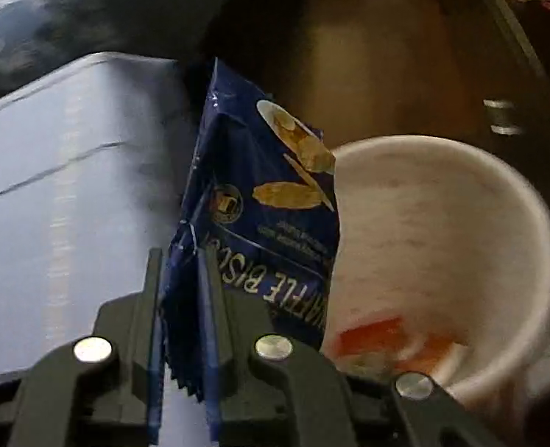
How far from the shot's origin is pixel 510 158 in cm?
65.9

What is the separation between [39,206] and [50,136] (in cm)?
8.8

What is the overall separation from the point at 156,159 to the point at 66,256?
0.124 m

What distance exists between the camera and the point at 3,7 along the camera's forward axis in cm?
51.4

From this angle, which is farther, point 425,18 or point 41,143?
point 425,18

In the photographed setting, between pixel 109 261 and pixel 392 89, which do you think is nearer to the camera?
pixel 109 261

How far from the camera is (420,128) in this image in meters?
0.986

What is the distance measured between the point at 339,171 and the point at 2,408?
332mm

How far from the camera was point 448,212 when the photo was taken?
0.394 m

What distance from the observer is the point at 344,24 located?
1367 mm

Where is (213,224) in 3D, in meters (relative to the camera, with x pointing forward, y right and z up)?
(0.134, -0.018, 0.000)

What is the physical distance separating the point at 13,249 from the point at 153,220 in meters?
0.099

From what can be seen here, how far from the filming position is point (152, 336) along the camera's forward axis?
8.8 centimetres

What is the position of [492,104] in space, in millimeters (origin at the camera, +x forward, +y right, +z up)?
(697, 381, 184)

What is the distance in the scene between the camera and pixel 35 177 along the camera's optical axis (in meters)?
0.310

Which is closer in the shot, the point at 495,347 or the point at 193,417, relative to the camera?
the point at 193,417

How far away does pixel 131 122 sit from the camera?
354mm

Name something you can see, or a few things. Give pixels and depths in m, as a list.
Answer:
- white bin [477, 217]: 0.368 m
- dark blue biscuit wrapper [252, 217]: 0.142 m
